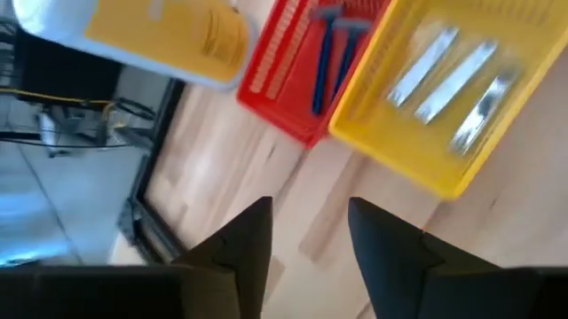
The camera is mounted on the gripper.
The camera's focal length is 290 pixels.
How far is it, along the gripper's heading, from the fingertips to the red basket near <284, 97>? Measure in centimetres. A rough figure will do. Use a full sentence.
In the pointing direction, the distance still to close between the jaws and the red basket near <284, 97> is 25cm.
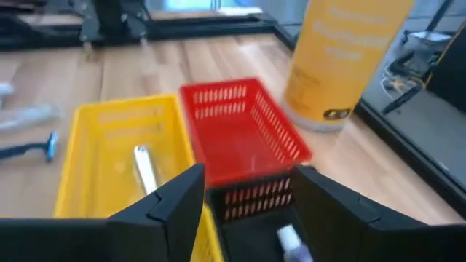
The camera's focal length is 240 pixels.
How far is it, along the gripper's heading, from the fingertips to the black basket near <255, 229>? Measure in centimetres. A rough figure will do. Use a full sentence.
In the pointing direction, the distance still to close between the jaws and the black basket near <255, 229> is 9cm.
